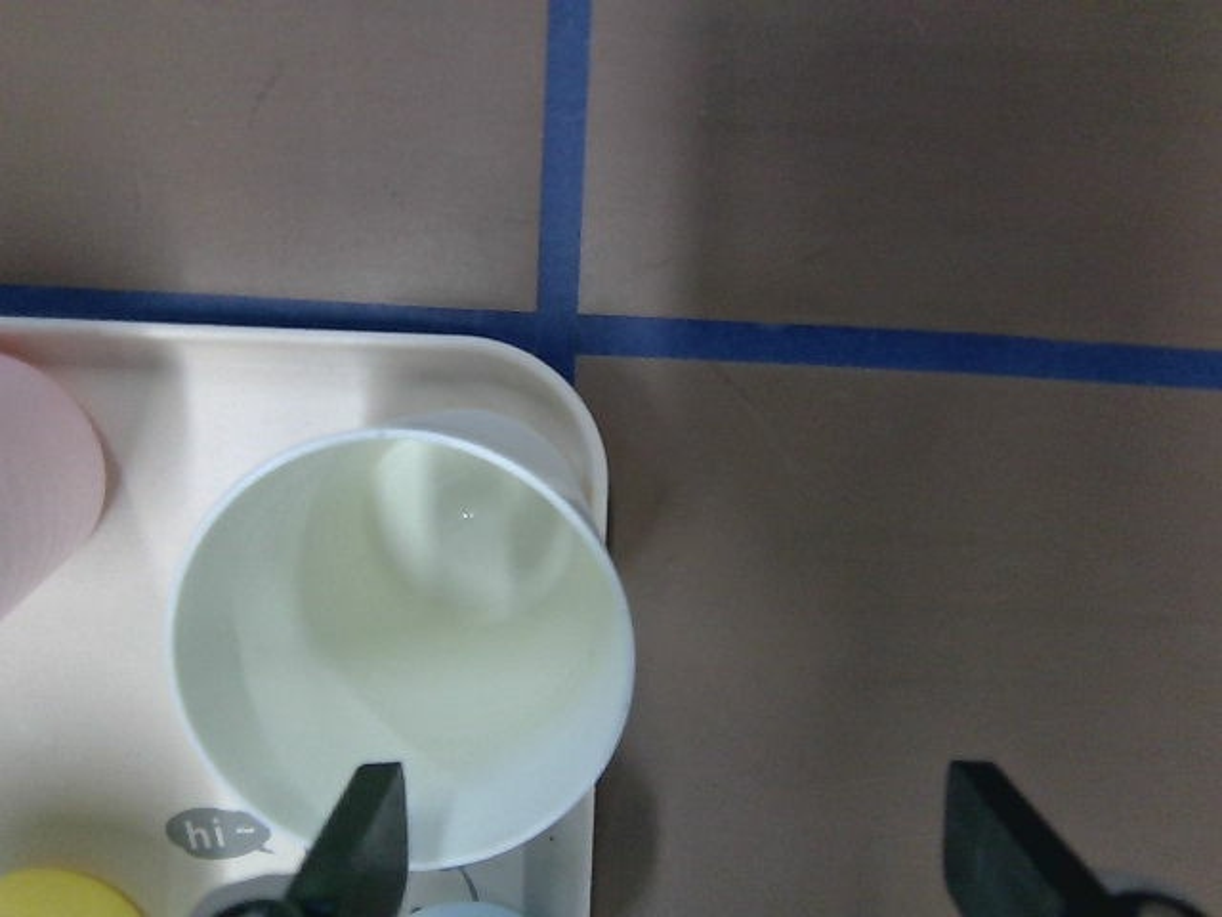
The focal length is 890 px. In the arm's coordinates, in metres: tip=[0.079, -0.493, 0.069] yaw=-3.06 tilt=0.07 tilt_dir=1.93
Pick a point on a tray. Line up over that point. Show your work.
Tray: pixel (188, 402)
Where the gripper would land: (658, 626)
Error right in the picture ≈ -0.114 m
Error up in the picture ≈ 0.063 m
Picture right, in the arm's axes = (cos(yaw), sin(yaw)) = (cos(-3.06), sin(-3.06)) = (-0.997, -0.082)
Picture up, in the arm's axes = (-sin(yaw), cos(yaw)) = (0.082, -0.997)
Move = error right × picture right + error up × picture up = -0.114 × (-0.997, -0.082) + 0.063 × (0.082, -0.997) = (0.119, -0.053) m
Target = tip + move = (0.079, -0.493) + (0.119, -0.053) = (0.198, -0.546) m
Length of the move = √(0.119² + (-0.053)²) = 0.130 m
Lined up to begin with (within 0.02 m)? 0.130 ≥ 0.02, so no
